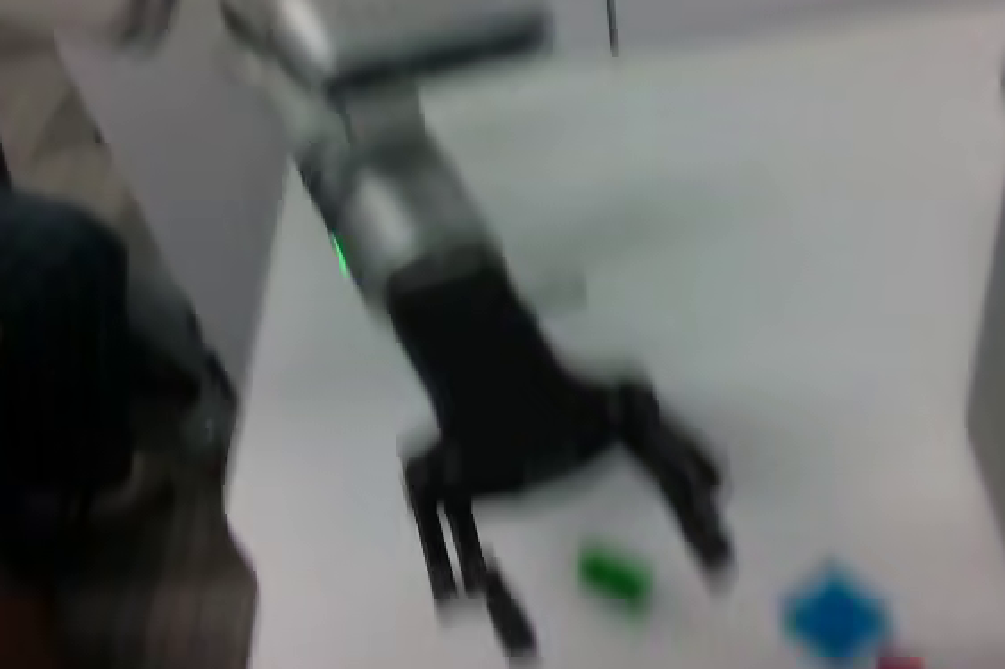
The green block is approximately 19 millimeters in width.
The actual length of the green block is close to 32 millimeters.
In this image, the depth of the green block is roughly 453 millimeters.
